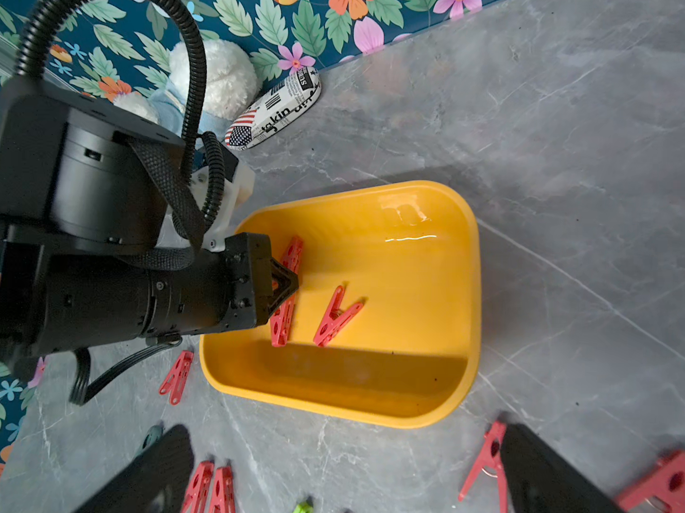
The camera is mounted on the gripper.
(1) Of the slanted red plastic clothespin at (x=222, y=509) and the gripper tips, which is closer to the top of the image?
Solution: the gripper tips
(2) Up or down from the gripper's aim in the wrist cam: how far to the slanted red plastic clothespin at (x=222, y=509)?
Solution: 22.6cm down
